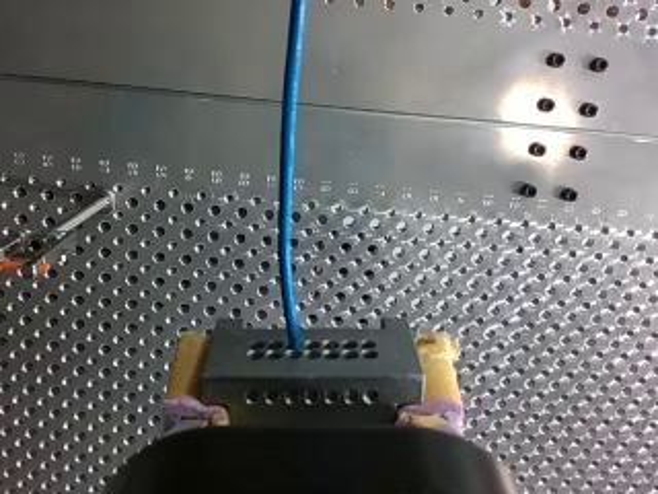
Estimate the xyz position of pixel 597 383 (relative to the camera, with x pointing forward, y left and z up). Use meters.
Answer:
(0.508, -0.217, -0.111)

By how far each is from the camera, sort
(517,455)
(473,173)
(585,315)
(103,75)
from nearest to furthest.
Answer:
(103,75)
(473,173)
(585,315)
(517,455)

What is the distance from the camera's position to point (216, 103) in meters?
0.433

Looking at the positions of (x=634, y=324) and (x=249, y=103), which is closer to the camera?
(x=249, y=103)

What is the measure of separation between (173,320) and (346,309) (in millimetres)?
136

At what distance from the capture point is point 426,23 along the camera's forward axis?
0.425 meters

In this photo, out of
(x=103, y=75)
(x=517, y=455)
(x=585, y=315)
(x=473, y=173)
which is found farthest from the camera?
(x=517, y=455)

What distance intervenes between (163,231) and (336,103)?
158 millimetres

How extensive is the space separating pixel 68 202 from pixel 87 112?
0.067m

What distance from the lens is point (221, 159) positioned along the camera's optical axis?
44.3 cm

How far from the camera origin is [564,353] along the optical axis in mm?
499

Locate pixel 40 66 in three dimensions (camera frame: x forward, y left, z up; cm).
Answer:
(42.0, 19.7, 12.2)

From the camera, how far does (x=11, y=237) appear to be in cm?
45.2

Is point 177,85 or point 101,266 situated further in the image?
point 101,266

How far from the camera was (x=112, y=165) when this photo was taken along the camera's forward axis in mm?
441

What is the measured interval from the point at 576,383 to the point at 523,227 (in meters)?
0.143

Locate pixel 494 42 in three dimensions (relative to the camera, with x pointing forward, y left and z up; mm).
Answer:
(430, -112, 139)

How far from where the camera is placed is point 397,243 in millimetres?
467

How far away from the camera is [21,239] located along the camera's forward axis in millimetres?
328

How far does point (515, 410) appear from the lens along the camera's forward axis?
512 millimetres

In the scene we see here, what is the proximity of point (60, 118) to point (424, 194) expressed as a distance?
0.264 metres

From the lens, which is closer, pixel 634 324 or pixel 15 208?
pixel 15 208
